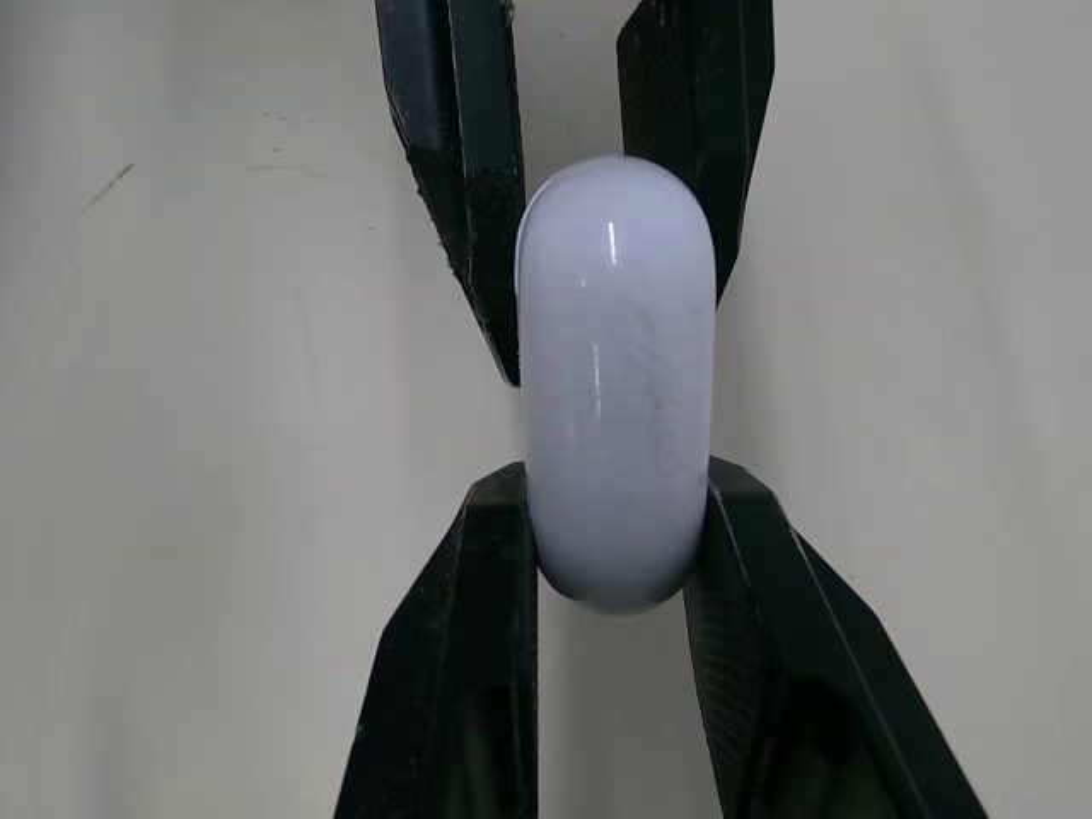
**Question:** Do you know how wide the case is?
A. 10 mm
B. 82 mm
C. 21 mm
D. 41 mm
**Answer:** C

